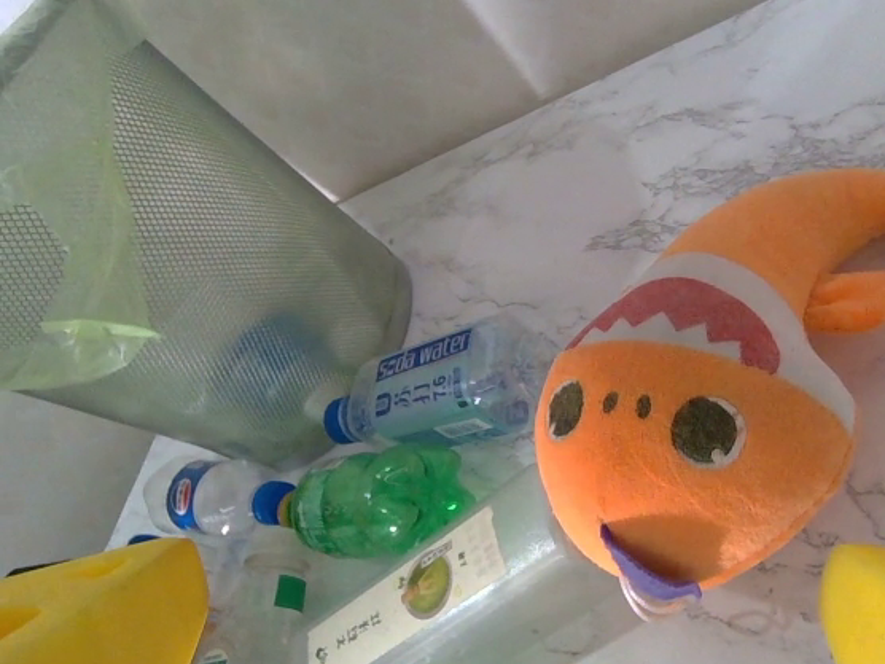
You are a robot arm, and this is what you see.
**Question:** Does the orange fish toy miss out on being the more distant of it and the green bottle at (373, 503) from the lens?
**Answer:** yes

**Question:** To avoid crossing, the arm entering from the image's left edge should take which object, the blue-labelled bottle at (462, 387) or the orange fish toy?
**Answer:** the blue-labelled bottle

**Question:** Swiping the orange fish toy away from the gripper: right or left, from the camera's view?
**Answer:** right

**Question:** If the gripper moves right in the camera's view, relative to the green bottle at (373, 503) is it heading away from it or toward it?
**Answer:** away from it

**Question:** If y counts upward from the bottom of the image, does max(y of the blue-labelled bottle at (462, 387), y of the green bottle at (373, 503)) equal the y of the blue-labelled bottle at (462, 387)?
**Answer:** yes

